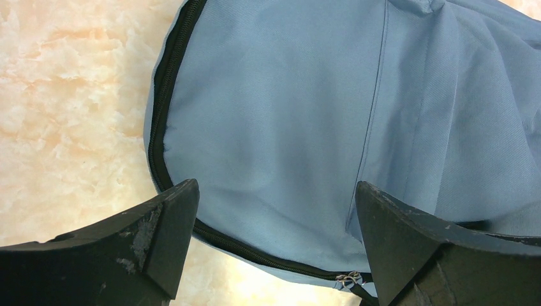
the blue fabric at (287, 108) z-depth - 9.5 inches
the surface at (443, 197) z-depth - 8.4 inches
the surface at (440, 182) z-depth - 8.5 inches
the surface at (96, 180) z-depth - 11.4 inches
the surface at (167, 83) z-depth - 8.5 inches
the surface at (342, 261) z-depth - 9.3 inches
